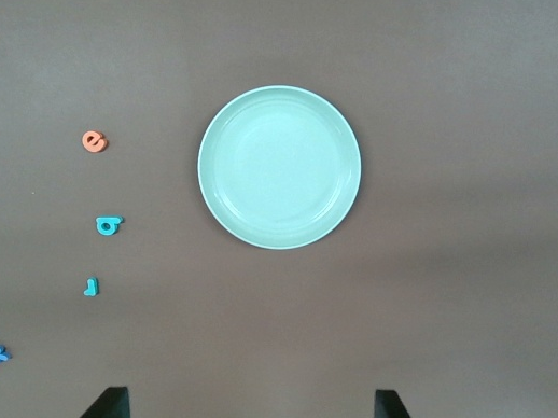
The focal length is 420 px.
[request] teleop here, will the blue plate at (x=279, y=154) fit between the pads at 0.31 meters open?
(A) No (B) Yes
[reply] B
